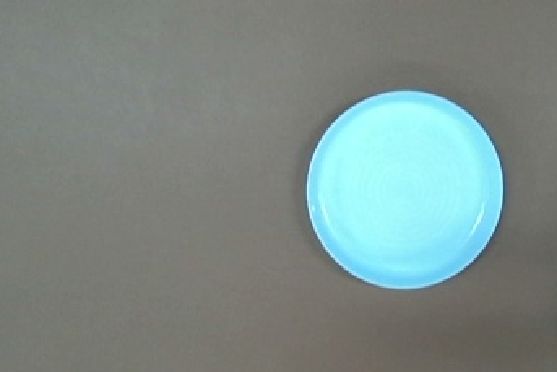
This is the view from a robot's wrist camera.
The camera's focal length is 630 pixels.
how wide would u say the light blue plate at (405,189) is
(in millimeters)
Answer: 185 mm
